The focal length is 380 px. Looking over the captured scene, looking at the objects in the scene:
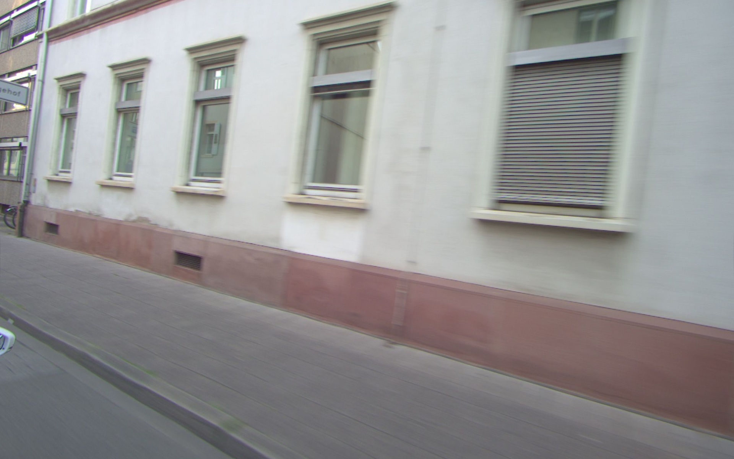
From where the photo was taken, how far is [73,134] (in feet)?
31.6

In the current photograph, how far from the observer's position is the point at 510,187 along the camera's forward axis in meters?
4.32

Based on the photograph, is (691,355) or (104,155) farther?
(104,155)

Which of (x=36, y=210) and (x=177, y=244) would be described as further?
(x=36, y=210)

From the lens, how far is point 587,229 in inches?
149

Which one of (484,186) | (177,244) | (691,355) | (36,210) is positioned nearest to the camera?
(691,355)

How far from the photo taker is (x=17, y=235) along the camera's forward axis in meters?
11.0

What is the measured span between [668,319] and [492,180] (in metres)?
2.12

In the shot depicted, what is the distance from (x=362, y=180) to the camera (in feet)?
17.8

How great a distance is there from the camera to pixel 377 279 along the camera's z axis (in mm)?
4984

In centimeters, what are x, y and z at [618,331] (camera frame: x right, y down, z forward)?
(240, 84, 363)

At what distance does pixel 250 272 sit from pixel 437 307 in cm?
321

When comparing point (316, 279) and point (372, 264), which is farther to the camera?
point (316, 279)

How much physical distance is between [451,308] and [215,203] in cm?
465

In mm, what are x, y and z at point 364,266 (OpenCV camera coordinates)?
(-50, 343, 5138)

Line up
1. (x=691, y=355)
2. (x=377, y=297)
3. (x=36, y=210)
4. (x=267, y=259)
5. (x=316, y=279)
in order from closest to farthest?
(x=691, y=355) < (x=377, y=297) < (x=316, y=279) < (x=267, y=259) < (x=36, y=210)

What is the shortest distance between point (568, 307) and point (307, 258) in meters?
3.47

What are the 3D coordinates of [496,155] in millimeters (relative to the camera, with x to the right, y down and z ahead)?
(1487, -939, 4396)

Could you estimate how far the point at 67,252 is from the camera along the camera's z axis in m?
9.08

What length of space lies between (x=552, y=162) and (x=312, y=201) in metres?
3.20

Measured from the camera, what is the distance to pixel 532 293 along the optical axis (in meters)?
4.11

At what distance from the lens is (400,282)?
15.8 ft

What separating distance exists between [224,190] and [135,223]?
285 centimetres
